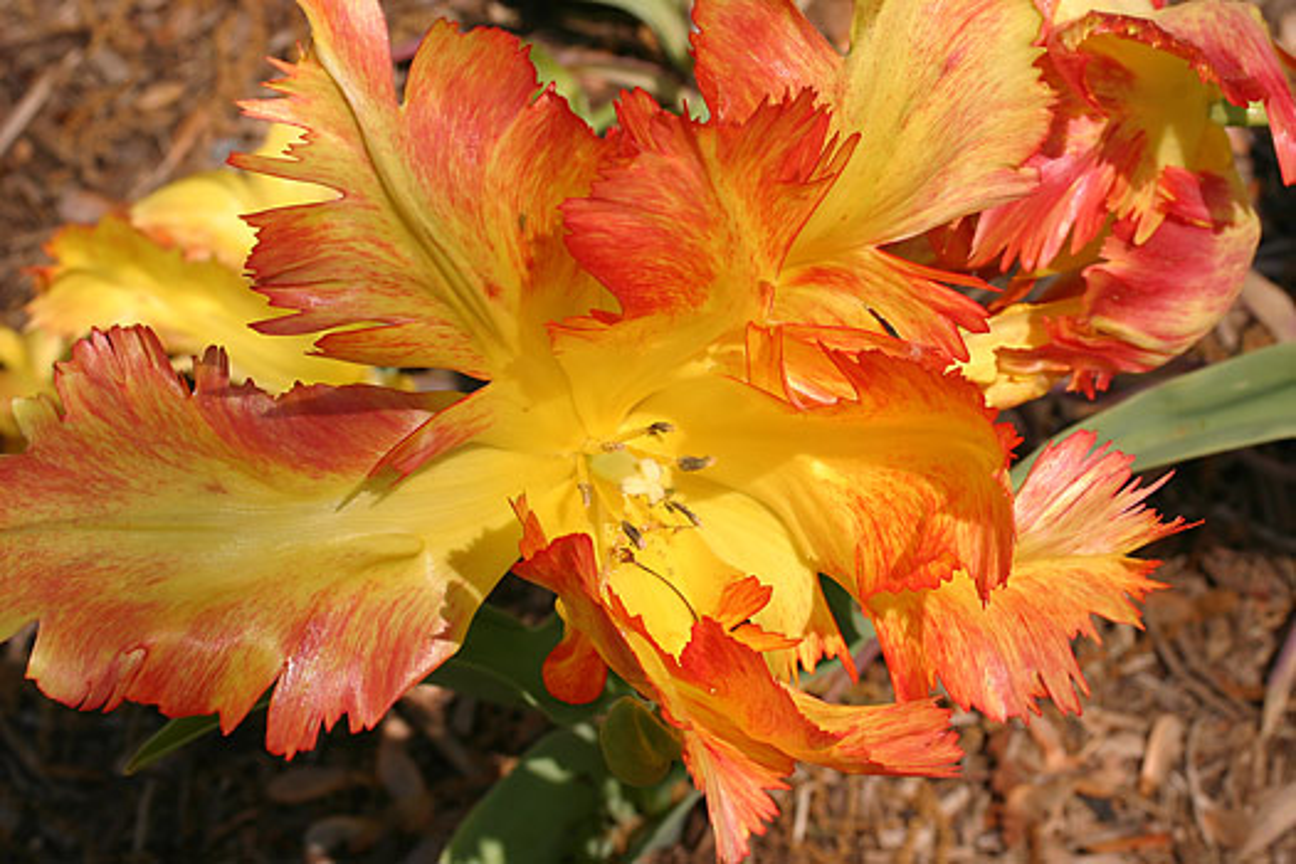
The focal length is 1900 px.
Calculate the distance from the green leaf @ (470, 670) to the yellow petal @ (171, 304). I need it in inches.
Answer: ~3.8 inches
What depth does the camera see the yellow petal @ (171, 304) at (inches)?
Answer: ~15.1 inches
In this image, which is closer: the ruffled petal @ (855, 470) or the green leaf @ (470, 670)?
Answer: The ruffled petal
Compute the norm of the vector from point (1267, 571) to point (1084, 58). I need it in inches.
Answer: ~9.0 inches
